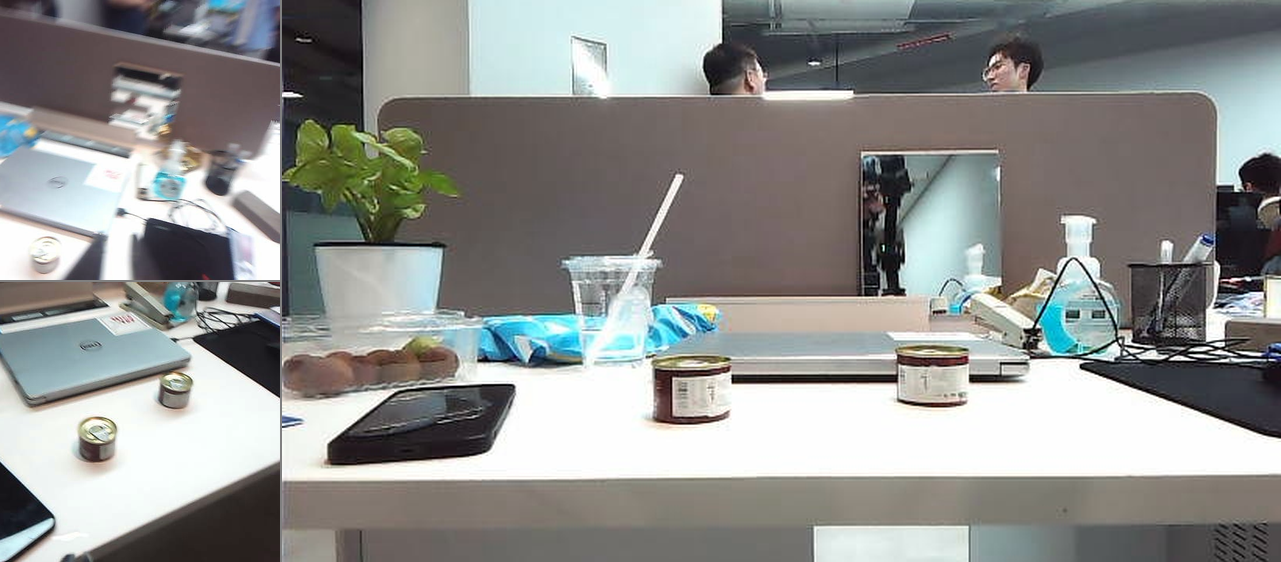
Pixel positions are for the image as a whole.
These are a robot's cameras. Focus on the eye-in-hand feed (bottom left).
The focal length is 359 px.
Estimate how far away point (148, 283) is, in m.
0.880
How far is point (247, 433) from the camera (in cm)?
55.4
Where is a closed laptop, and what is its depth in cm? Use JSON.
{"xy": [90, 356], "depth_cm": 66.5}
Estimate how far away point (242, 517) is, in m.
1.335
